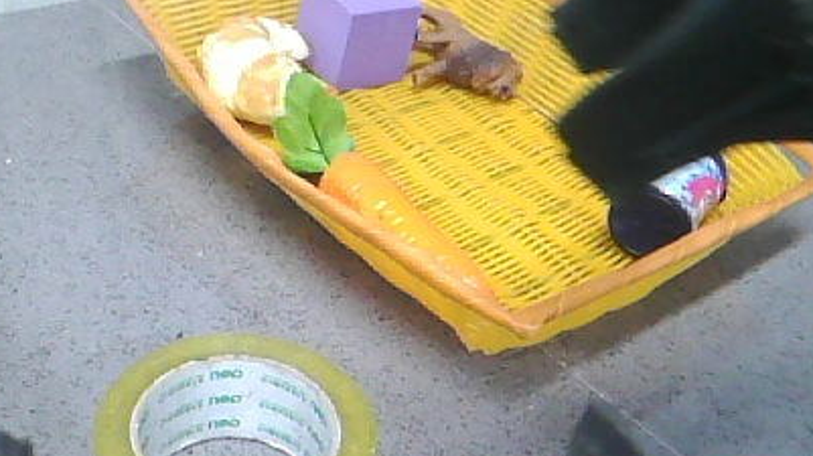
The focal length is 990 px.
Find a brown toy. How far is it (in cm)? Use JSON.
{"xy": [467, 61], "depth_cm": 69.7}
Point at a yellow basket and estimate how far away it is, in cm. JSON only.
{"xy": [481, 163], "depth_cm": 64.4}
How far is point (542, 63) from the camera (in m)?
0.707
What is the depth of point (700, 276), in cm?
58.0
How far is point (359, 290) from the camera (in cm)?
53.9
